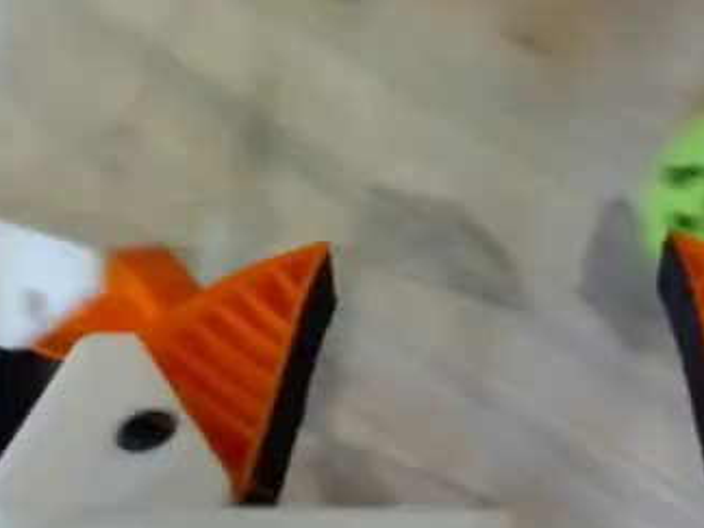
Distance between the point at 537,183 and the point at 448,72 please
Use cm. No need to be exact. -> 7 cm
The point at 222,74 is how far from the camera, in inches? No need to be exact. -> 18 in
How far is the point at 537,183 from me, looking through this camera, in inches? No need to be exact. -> 14 in
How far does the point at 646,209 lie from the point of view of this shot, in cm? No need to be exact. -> 31 cm
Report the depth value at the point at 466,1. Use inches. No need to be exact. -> 14 in
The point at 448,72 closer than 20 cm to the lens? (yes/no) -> no
